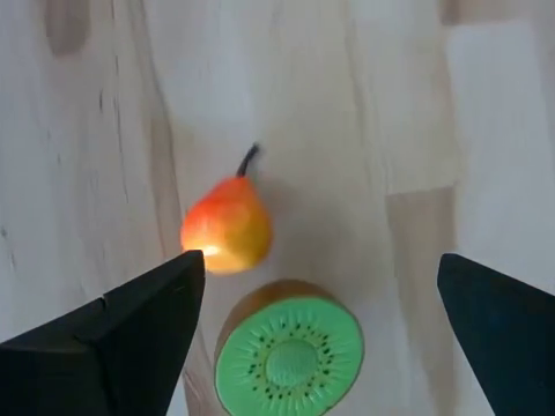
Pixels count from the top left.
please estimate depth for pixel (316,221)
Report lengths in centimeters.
15.5

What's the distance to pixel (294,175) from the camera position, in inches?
6.1

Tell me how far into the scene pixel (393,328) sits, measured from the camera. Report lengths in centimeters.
15.6

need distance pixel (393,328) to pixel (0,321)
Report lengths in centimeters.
15.5

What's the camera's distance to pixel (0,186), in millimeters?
145

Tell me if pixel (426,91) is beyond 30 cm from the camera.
No.

